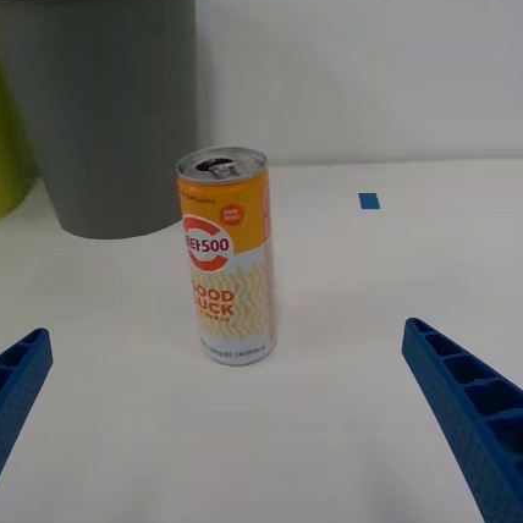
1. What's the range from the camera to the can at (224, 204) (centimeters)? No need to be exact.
25
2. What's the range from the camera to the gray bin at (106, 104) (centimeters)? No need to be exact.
41
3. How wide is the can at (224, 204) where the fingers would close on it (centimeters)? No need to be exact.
5
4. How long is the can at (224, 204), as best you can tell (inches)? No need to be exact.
5
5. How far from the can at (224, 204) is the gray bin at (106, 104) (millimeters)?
202
